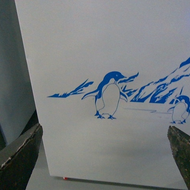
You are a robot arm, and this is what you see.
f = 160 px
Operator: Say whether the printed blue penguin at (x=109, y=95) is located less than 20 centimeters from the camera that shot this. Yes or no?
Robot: No
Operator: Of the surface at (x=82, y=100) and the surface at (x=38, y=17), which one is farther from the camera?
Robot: Looks like the surface at (x=82, y=100).
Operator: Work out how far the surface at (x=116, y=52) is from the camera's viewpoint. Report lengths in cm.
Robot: Approximately 27.2 centimeters.
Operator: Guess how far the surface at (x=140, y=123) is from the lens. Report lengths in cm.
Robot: It's 34.1 centimeters away.
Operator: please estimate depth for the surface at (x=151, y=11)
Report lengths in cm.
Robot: I'd say 23.9 centimeters.
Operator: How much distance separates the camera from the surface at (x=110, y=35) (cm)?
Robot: Approximately 25.8 centimeters.
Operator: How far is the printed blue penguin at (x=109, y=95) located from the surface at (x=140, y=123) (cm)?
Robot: I get 9.7 centimeters.
